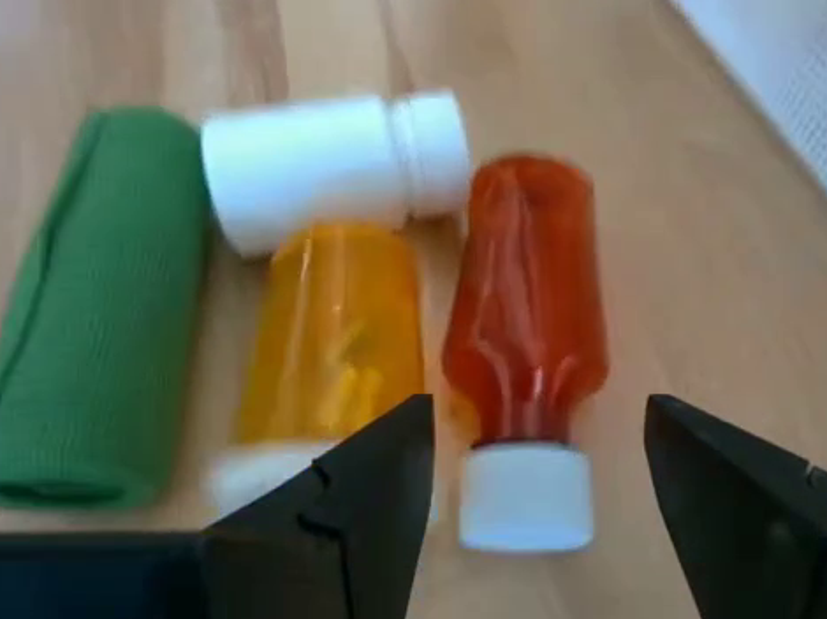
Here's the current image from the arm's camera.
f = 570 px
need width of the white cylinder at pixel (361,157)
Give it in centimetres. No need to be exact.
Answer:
About 3cm across.
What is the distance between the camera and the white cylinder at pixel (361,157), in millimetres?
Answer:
Its depth is about 146mm.
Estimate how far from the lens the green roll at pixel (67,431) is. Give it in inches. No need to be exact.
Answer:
Somewhere near 4in.
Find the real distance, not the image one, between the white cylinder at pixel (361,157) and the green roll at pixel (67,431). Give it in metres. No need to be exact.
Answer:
Close to 0.09m.
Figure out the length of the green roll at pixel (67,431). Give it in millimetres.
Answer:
My estimate is 103mm.
